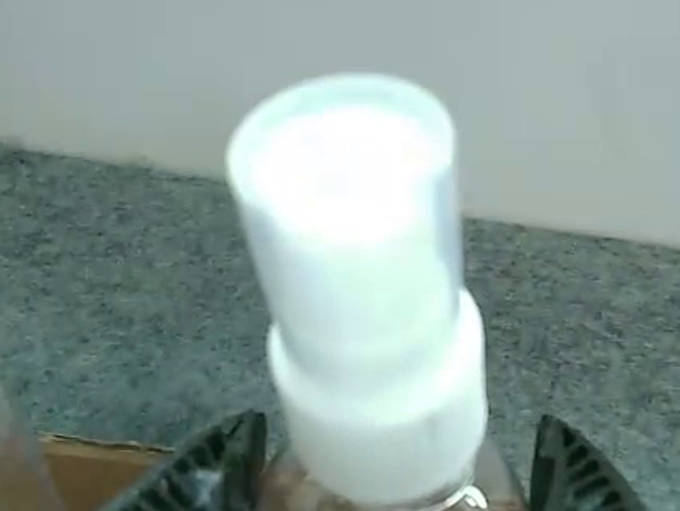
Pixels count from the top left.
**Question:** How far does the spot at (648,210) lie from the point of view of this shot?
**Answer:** 29.0 cm.

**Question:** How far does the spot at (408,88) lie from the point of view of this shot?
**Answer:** 28.2 cm.

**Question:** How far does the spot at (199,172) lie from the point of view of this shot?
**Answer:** 32.7 cm.

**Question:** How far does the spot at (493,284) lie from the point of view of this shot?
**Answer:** 27.3 cm.

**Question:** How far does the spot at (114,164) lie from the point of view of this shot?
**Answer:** 33.0 cm.

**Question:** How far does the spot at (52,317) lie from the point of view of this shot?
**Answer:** 25.3 cm.

